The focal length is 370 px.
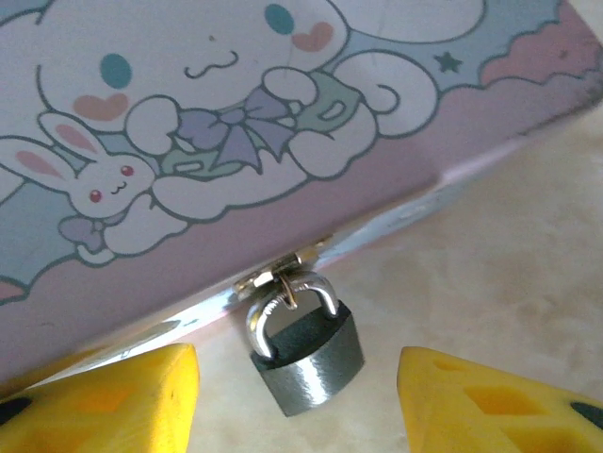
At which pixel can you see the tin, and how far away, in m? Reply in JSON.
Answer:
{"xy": [188, 142], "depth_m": 0.066}

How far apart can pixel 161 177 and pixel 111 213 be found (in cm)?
1.0

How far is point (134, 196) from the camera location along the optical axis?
0.205ft

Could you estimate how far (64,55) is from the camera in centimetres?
6.8

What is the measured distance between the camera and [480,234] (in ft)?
0.485

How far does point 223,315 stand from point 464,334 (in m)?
0.088

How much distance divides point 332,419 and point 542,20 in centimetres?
12.5

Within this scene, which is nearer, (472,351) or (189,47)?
(189,47)

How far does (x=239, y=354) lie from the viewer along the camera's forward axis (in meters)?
0.127

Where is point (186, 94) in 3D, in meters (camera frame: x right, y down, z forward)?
(-0.020, -0.025, 0.068)

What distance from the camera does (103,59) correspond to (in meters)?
0.068

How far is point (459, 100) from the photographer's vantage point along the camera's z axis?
0.074 m

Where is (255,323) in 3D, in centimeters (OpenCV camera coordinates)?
(-1.1, 2.6, 10.2)

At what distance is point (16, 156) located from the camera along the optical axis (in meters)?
0.062

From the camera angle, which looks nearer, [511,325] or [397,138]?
[397,138]

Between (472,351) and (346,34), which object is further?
(472,351)

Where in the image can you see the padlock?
[311, 354]

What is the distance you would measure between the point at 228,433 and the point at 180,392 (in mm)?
51

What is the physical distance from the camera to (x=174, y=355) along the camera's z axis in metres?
0.080
